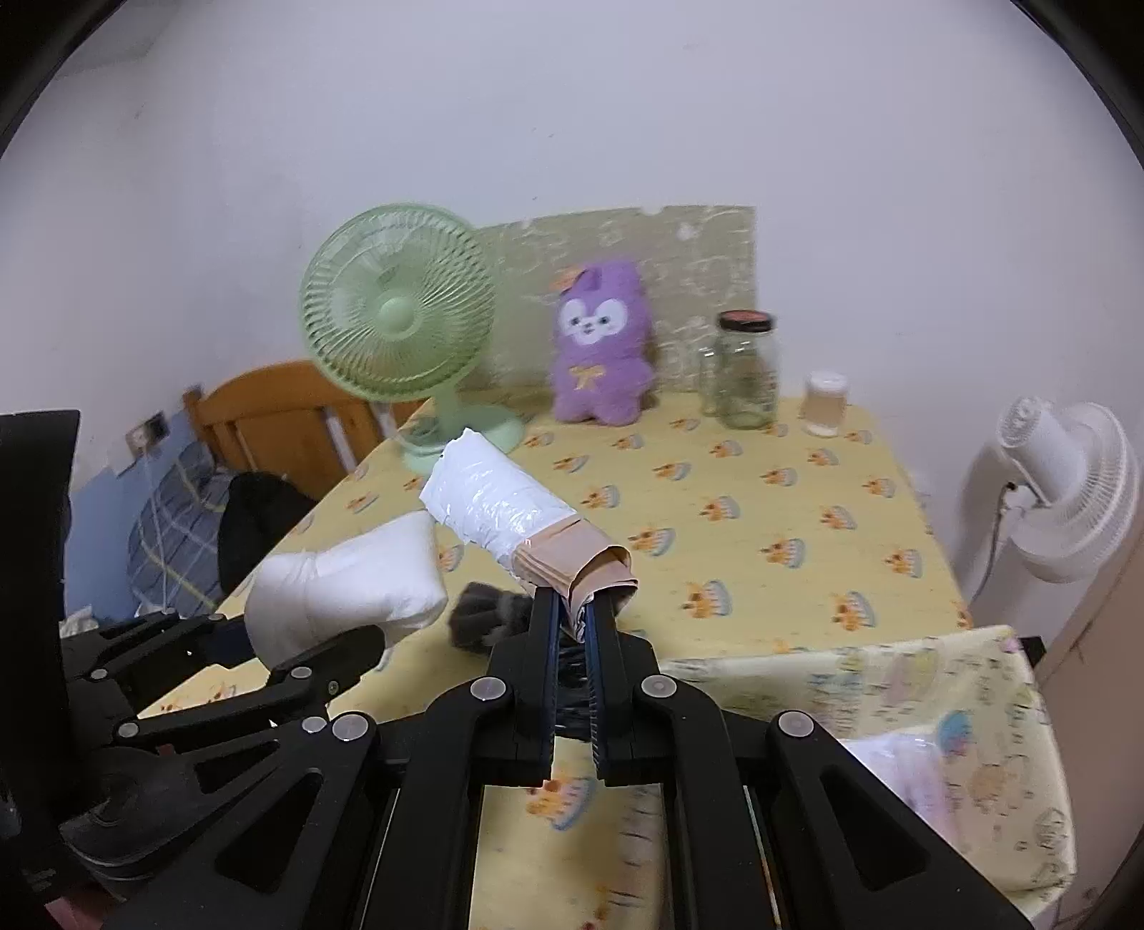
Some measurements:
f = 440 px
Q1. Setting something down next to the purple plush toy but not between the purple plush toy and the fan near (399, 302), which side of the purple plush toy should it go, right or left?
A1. right

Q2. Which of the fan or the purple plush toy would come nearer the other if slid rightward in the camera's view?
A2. the fan

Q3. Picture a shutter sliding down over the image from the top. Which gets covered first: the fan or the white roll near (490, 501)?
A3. the fan

